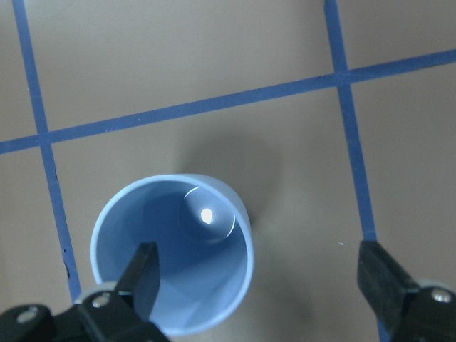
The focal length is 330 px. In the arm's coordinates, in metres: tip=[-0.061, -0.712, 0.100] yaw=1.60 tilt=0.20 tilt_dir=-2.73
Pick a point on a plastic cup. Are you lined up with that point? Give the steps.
Plastic cup: at (192, 214)
Where the gripper would land: (261, 216)
Error right in the image ≈ -0.054 m
Error up in the image ≈ 0.003 m
Image right, in the arm's axes = (cos(yaw), sin(yaw)) = (cos(1.60), sin(1.60)) = (-0.029, 1.000)
Image up, in the arm's axes = (-sin(yaw), cos(yaw)) = (-1.000, -0.029)
Move = error right × image right + error up × image up = -0.054 × (-0.029, 1.000) + 0.003 × (-1.000, -0.029) = (-0.001, -0.054) m
New position = tip + move = (-0.061, -0.712) + (-0.001, -0.054) = (-0.062, -0.766) m
Distance to move = √((-0.001)² + (-0.054)²) = 0.054 m
Lined up (within 0.02 m)? 0.054 ≥ 0.02, so no
